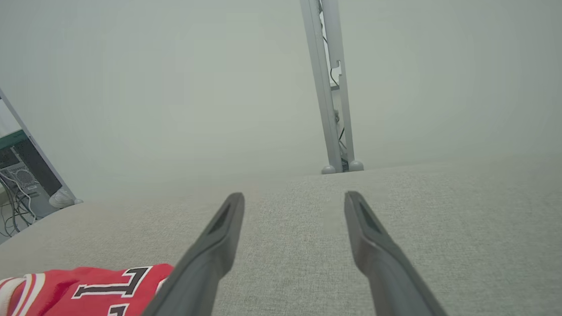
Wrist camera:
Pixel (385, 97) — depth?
23.5 inches.
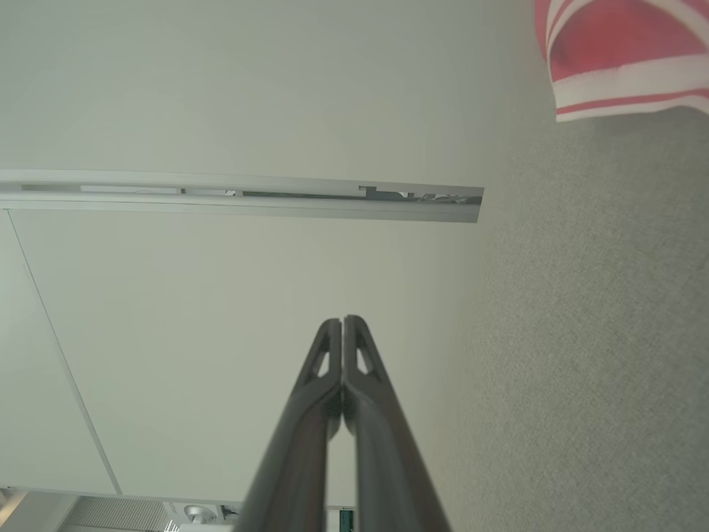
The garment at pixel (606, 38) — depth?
6.9 inches.
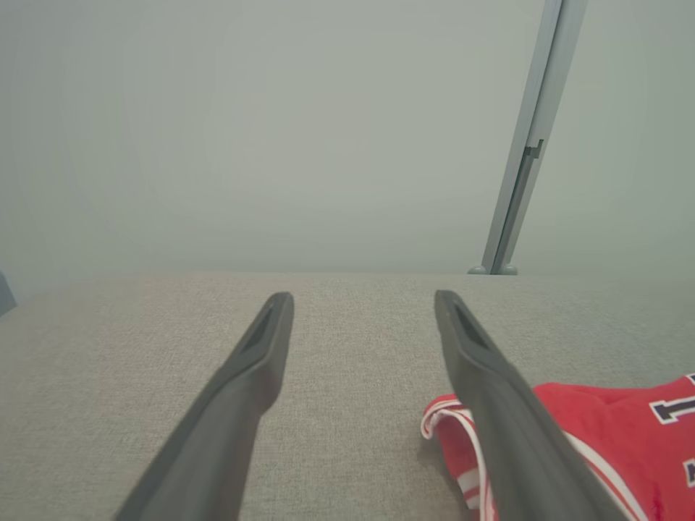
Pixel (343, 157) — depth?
24.7 inches.
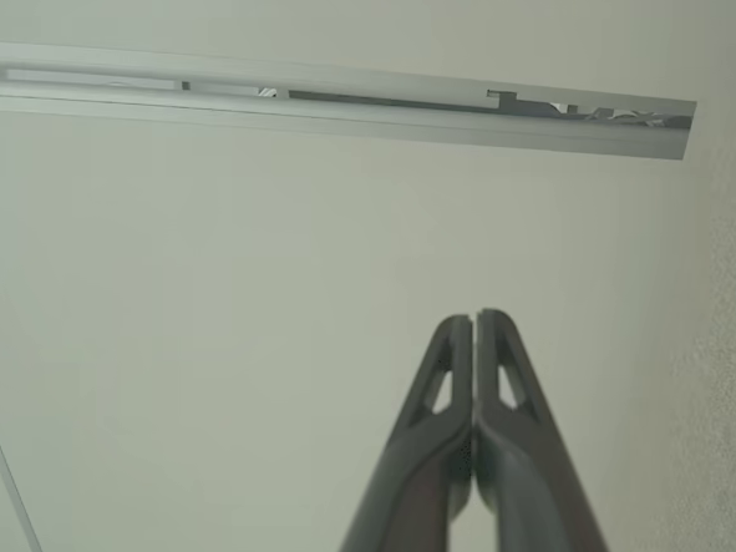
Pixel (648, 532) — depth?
15.5 inches.
